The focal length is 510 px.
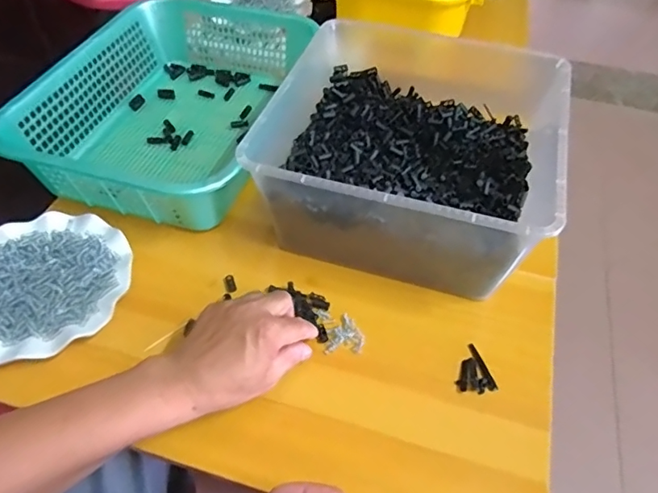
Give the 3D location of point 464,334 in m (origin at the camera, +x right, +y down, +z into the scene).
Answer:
(0.138, 0.089, 0.521)

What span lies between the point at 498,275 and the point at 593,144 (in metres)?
1.083

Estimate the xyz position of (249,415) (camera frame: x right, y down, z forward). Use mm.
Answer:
(-73, 155, 471)

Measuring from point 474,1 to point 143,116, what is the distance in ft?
1.785

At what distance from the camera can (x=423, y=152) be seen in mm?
646

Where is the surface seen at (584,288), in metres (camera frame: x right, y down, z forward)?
(0.551, 0.091, 1.111)

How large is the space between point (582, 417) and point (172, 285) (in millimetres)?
807

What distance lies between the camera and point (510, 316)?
0.541m

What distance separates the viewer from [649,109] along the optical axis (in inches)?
63.71

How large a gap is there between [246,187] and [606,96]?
1.524 metres

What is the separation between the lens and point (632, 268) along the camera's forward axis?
4.071 feet

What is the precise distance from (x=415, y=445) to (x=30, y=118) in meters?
0.568

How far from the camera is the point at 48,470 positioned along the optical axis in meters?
0.357

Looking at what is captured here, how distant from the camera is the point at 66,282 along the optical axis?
0.527m

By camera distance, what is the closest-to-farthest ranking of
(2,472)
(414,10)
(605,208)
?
(2,472) < (414,10) < (605,208)

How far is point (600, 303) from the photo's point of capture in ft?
3.589

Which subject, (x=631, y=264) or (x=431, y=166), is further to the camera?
(x=631, y=264)

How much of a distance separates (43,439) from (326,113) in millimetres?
461

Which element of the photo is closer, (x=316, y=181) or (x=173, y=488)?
(x=316, y=181)

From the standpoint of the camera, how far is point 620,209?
131.9 cm

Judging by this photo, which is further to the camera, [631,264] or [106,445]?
[631,264]

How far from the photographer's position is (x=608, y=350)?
3.327 ft

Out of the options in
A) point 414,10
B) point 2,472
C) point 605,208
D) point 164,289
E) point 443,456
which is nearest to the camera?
point 2,472
